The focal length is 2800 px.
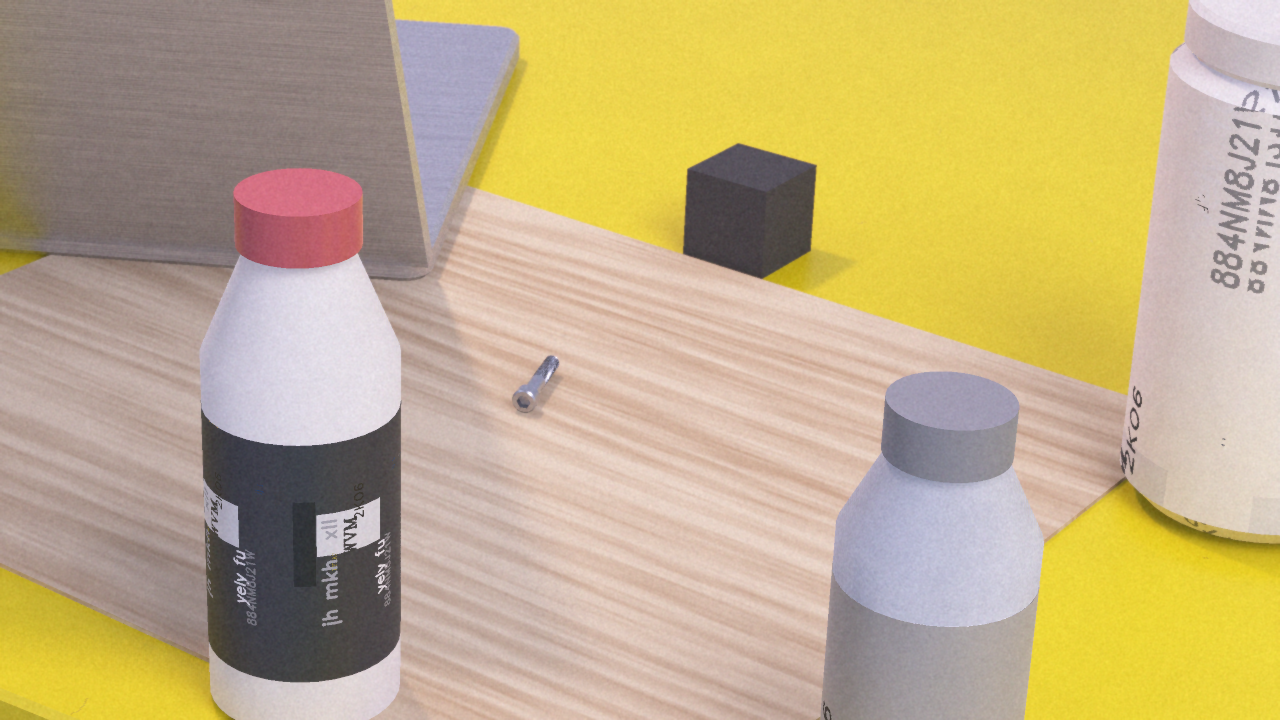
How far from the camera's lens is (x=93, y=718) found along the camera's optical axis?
696mm

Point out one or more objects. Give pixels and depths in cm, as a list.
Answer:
- bottle (301, 462): 65.9 cm
- bolt (535, 386): 85.9 cm

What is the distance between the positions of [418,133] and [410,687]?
362mm

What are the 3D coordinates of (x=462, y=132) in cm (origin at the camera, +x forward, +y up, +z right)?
(103.6, 8.4, -6.6)

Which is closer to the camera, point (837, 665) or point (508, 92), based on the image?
point (837, 665)

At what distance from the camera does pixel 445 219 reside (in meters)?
0.97

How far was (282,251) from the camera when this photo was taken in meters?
0.65

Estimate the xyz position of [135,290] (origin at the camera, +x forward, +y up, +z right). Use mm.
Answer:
(926, 23, -167)

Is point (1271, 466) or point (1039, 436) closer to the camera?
point (1271, 466)

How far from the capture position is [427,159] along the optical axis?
1010 mm

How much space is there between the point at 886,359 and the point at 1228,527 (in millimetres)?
146

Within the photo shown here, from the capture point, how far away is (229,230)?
36.52 inches

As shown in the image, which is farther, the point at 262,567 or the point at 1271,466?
the point at 1271,466

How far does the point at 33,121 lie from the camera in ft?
2.90

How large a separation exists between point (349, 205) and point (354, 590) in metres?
0.10

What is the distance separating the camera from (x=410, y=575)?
76.4 centimetres

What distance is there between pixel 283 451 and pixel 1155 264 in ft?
0.88

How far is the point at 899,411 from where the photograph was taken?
621 millimetres
